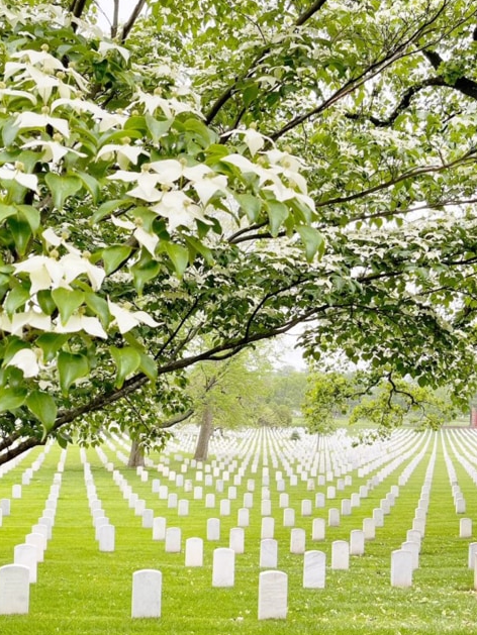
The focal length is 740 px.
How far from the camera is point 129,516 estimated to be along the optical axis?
1920 centimetres

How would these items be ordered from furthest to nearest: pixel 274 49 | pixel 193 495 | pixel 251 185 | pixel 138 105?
1. pixel 193 495
2. pixel 274 49
3. pixel 138 105
4. pixel 251 185

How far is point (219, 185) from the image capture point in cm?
192

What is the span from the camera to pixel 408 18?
661cm

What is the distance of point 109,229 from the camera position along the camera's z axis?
15.6ft

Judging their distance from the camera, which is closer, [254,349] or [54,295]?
[54,295]

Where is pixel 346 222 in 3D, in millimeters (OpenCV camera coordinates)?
(777, -682, 5452)

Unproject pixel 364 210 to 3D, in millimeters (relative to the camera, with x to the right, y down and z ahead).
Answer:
(1028, -870, 6177)

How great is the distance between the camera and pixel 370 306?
5.78 metres

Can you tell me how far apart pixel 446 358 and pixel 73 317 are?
17.4 feet

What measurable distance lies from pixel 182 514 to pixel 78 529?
374 centimetres

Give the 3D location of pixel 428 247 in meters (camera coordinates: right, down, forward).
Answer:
(1.41, -0.51, 5.59)

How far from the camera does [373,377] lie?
8.66 metres

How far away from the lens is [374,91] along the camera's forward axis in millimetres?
7913

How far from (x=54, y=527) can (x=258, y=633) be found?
10.1m

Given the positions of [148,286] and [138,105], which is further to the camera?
[148,286]

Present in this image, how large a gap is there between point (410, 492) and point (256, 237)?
23842 mm

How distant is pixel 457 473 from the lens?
116 ft

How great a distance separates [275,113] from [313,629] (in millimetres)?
5448

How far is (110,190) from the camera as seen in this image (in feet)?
13.1

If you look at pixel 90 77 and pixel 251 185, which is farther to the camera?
pixel 90 77

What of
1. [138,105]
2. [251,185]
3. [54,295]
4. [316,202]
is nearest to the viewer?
[54,295]

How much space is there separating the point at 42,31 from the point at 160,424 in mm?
5935
